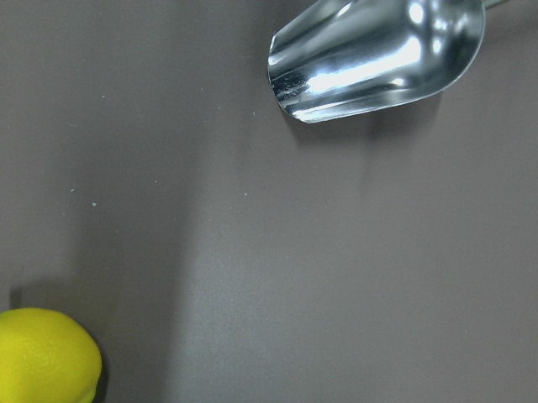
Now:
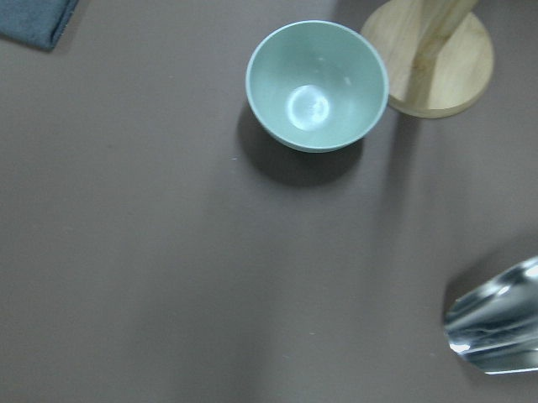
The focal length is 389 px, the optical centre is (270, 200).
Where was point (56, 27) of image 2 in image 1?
out of view
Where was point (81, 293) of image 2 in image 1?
out of view
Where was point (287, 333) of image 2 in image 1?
[76, 100]
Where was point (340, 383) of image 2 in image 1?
[144, 153]
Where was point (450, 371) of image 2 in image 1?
[276, 133]
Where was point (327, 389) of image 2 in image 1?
[129, 161]
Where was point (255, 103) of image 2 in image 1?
out of view
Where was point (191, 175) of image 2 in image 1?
out of view
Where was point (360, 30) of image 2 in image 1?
out of view
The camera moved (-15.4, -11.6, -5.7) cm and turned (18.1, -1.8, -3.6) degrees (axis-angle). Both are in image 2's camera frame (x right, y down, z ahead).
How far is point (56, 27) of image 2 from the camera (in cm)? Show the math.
Same point in image 1: out of view, so can't triangulate
Depth ≈ 42.8 cm
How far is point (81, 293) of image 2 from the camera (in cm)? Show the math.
Same point in image 1: out of view, so can't triangulate
Depth ≈ 37.5 cm
